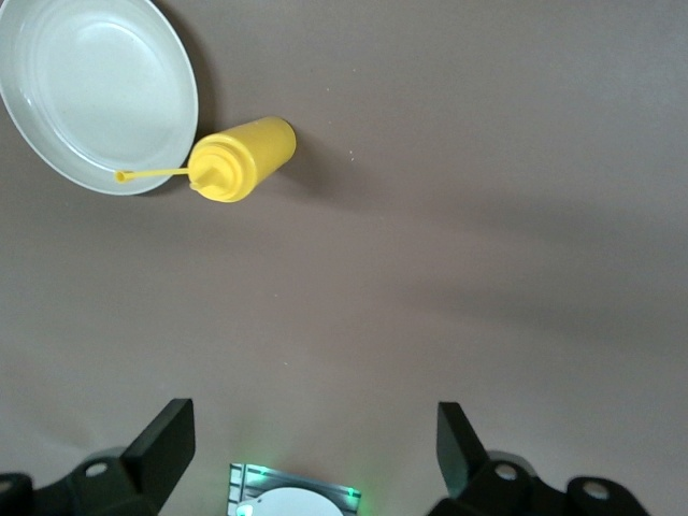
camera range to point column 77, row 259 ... 19.5 inches
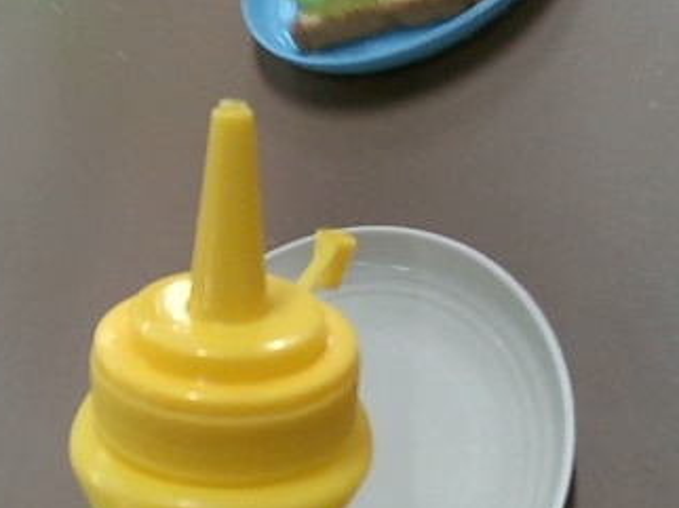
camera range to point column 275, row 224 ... 16.8 inches
